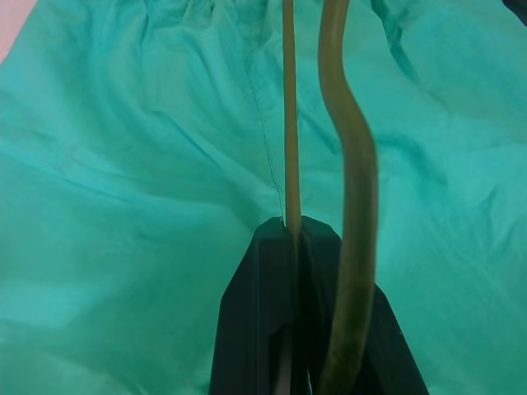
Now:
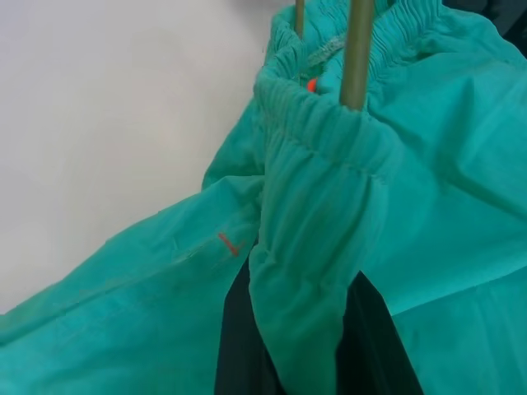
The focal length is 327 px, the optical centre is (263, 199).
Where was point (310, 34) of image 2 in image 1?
out of view
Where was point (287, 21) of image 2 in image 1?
out of view
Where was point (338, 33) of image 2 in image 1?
out of view
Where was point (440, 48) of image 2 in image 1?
out of view
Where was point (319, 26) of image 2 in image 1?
out of view
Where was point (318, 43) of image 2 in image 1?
out of view
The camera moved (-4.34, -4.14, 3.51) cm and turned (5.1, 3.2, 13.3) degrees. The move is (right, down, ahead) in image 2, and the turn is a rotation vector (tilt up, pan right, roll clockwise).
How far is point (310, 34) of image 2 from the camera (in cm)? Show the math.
Same point in image 1: out of view, so can't triangulate
Estimated depth ≈ 12.2 cm
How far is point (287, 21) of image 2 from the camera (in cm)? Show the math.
Same point in image 1: out of view, so can't triangulate
Estimated depth ≈ 11.9 cm
